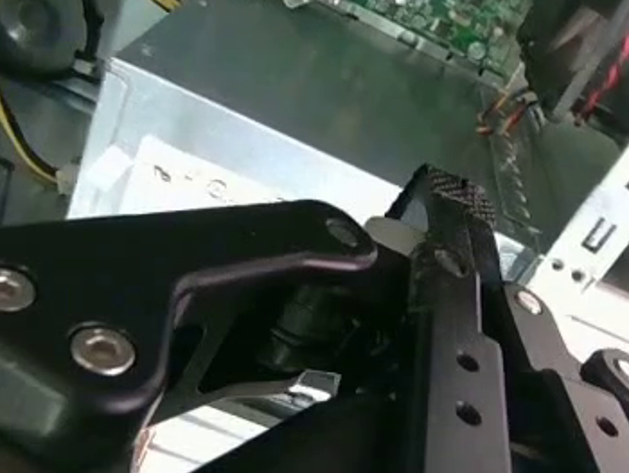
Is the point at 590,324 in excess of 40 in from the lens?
nope
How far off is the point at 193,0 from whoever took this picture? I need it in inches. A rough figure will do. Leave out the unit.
11
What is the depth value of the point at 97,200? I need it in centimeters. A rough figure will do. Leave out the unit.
23
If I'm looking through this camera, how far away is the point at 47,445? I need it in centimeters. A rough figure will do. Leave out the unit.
7
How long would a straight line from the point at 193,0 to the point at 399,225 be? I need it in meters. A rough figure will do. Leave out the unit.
0.16
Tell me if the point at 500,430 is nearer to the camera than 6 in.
yep
